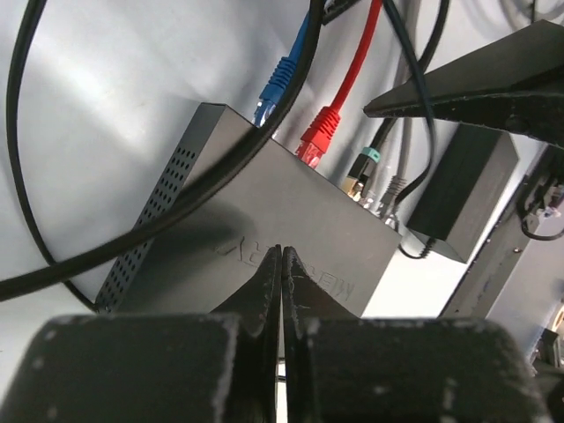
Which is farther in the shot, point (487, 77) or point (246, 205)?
point (246, 205)

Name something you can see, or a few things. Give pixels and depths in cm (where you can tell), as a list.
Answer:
- grey plug (392, 189): 23.5 cm
- thick black cable (176, 207)
- red plug (319, 132): 18.0 cm
- blue plug (278, 79): 15.7 cm
- teal-collared plug (363, 163): 21.1 cm

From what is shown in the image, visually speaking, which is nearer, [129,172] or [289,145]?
[129,172]

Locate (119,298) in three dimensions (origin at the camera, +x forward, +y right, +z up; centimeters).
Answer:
(14.0, -6.8, -3.4)

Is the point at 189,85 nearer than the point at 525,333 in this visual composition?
Yes

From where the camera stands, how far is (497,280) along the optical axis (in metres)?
0.452

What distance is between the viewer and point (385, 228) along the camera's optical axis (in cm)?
22.9

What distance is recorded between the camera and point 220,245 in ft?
0.512

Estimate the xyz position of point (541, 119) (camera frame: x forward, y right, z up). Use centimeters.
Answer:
(11.5, 8.7, 3.2)

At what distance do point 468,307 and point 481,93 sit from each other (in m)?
0.369

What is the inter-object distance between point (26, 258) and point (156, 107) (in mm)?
79

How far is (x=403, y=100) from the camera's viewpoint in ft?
0.511

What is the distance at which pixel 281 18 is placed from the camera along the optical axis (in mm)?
169

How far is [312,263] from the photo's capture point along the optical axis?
0.643 ft

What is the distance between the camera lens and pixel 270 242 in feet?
0.568

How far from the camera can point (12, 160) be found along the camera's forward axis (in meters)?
0.121

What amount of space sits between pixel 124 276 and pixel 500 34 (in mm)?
345

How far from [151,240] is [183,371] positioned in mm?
114
